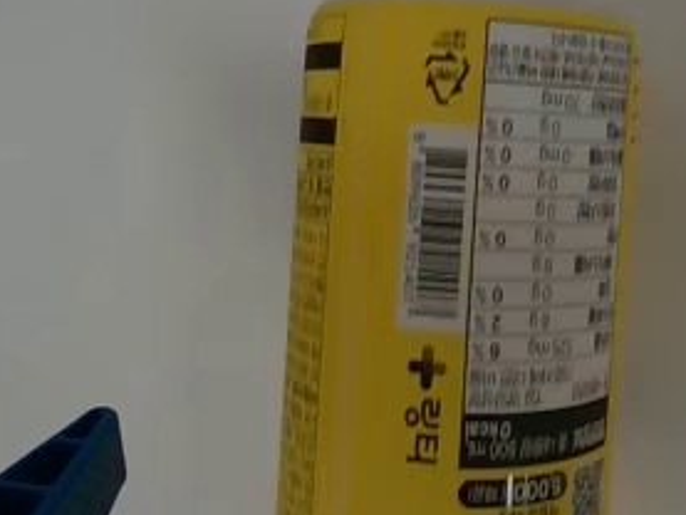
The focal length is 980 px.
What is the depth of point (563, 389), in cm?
16.4
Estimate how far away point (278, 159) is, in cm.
24.1
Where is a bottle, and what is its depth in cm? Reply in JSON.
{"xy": [451, 491], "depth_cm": 15.8}
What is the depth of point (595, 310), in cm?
16.9
